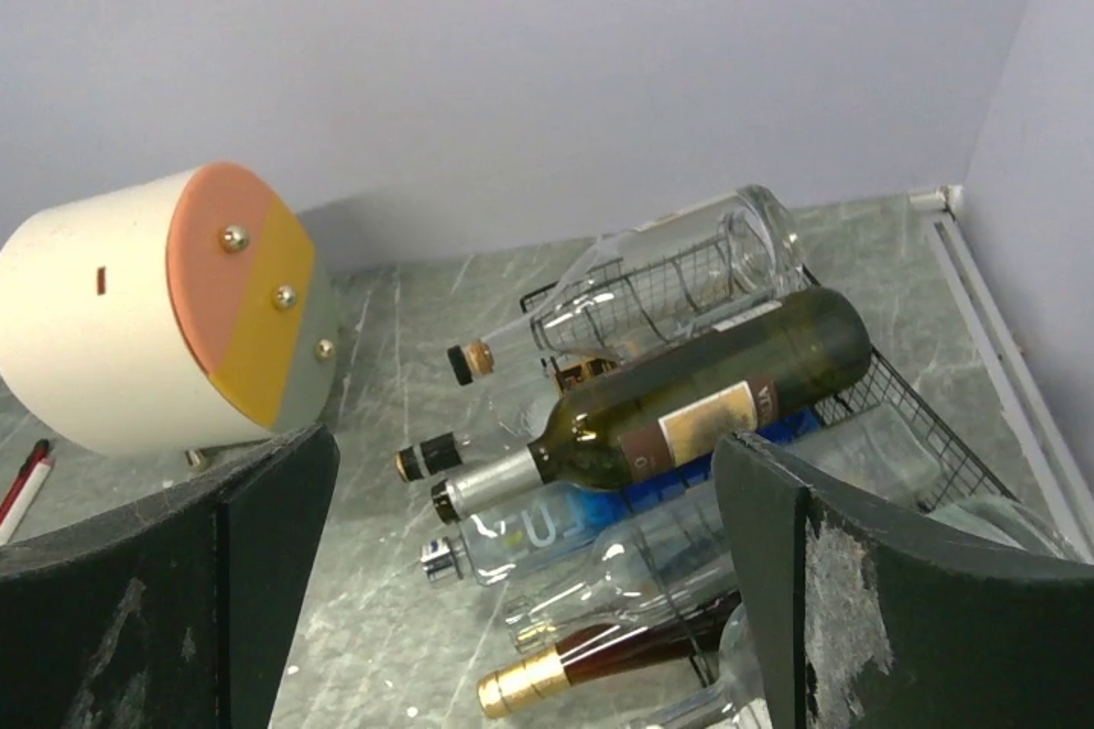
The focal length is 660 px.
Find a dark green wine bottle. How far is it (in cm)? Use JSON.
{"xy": [641, 421], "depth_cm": 40.0}
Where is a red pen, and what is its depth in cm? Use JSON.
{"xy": [41, 448], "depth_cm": 72.6}
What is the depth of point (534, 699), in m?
0.444
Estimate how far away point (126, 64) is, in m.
0.608
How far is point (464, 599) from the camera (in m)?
0.536
